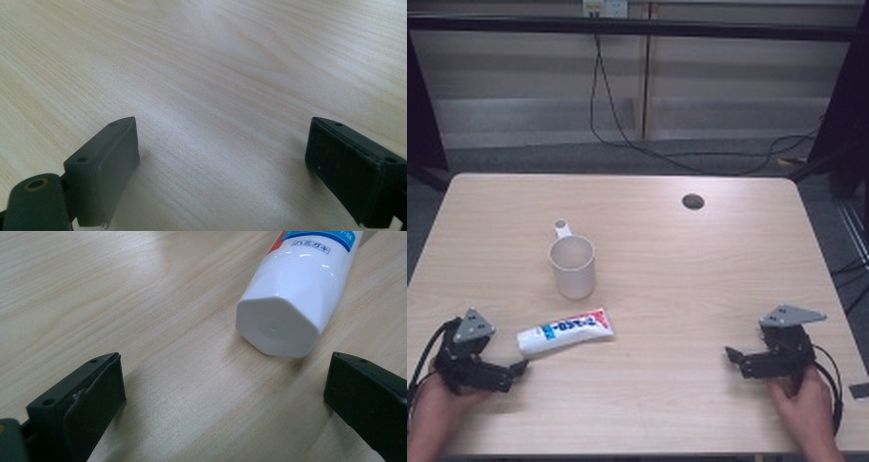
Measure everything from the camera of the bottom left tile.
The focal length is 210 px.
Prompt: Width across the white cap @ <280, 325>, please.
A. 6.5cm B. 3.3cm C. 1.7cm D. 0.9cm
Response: B. 3.3cm

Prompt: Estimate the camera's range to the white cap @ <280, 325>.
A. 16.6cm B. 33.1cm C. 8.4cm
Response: C. 8.4cm

